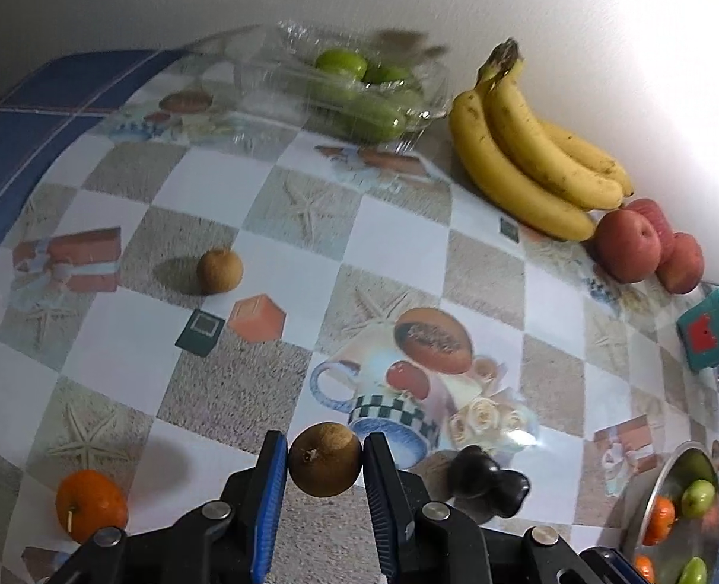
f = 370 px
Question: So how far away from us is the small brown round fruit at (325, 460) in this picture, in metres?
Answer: Depth: 0.106 m.

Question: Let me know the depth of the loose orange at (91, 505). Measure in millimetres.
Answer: Looks like 102 mm.

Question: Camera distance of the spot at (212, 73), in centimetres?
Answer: Looks like 31.7 cm.

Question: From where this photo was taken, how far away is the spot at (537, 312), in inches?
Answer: Somewhere near 9.9 in.

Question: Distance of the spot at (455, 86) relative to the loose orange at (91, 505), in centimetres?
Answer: 45.6 cm

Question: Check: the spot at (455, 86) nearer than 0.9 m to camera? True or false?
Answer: True

